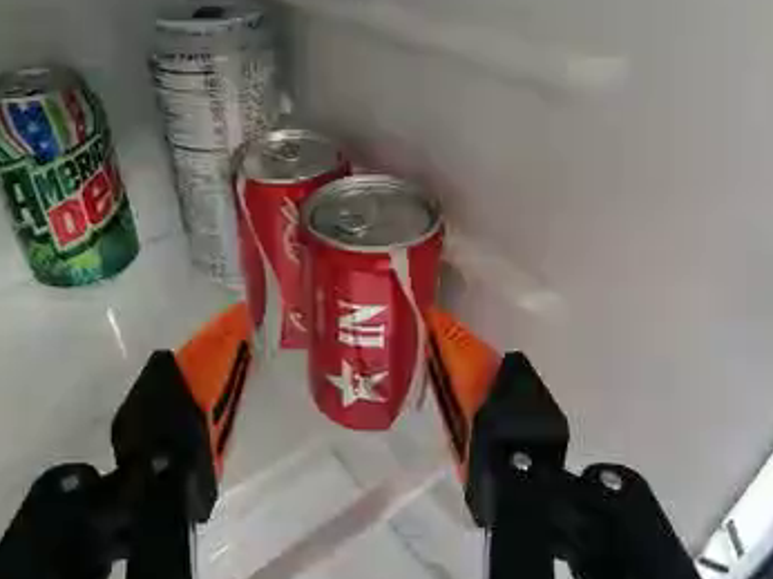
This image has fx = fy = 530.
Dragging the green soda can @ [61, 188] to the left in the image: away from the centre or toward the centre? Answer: away from the centre
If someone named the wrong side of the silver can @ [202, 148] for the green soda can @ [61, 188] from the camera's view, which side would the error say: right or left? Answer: right
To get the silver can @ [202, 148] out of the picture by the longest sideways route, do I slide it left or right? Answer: right
